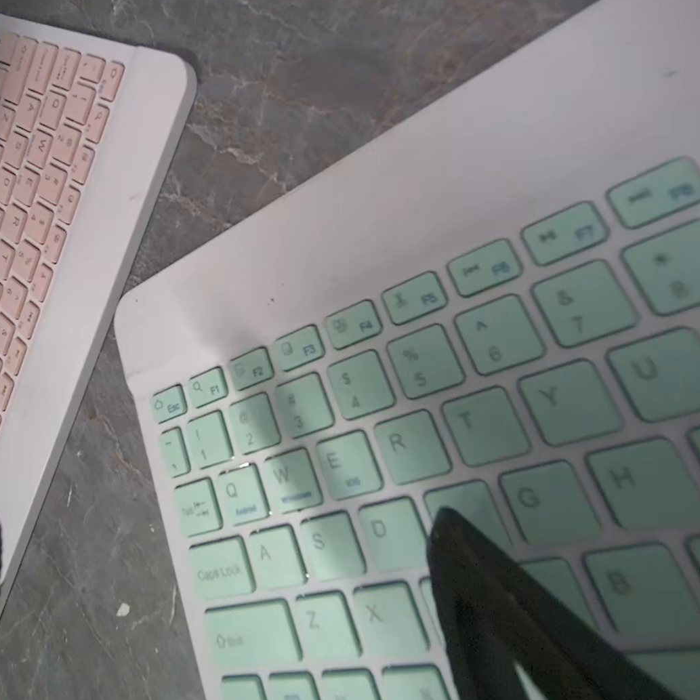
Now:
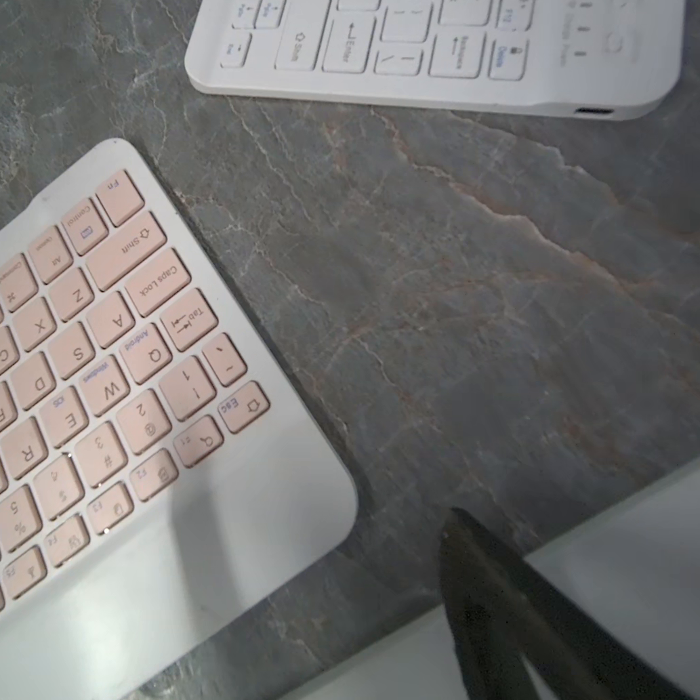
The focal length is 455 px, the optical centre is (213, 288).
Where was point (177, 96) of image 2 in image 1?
[153, 0]
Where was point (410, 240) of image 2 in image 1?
[413, 1]
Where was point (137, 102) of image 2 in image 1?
[122, 26]
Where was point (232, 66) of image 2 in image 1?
out of view
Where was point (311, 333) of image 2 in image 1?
[340, 141]
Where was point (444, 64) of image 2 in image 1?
out of view
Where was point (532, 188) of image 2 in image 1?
out of view
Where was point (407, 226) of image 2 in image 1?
out of view
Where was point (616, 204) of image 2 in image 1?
out of view
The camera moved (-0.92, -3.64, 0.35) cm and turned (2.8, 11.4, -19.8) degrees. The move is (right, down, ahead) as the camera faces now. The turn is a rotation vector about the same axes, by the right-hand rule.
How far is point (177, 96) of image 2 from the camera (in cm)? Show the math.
Same point in image 1: (153, 0)
Lens distortion: small, but non-square pixels can throw off triangulation
Depth by eye ≈ 18.1 cm
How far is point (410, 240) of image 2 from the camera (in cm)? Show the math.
Same point in image 1: (413, 1)
Lens distortion: small, but non-square pixels can throw off triangulation
Depth by eye ≈ 13.9 cm
